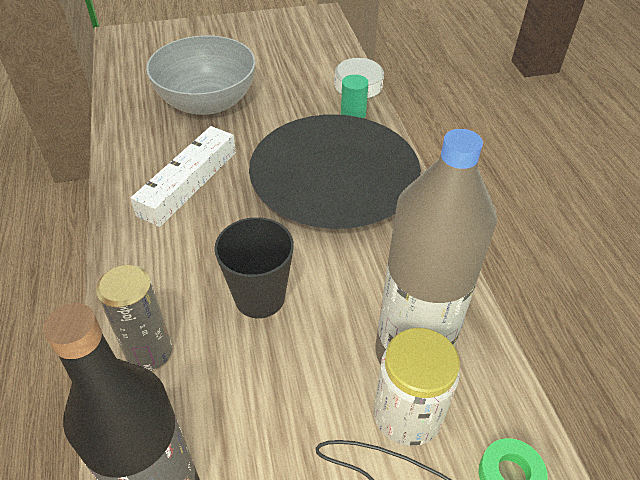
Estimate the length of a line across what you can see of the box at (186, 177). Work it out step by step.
Physical size ≈ 5.4 cm
Edges: (171, 161), (197, 188)
Size in the image = sqrt((197 - 171)^2 + (188 - 161)^2) = 37 px
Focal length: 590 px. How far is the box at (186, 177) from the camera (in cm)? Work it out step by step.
Distance = focal length * physical size / size in the image = 590 * 5.4 / 37 = 86.1 cm
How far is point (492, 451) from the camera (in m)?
0.60
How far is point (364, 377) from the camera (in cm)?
67.1
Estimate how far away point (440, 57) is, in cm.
253.5
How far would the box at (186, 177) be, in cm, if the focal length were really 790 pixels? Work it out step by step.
Distance = focal length * physical size / size in the image = 790 * 5.4 / 37 = 115.3 cm
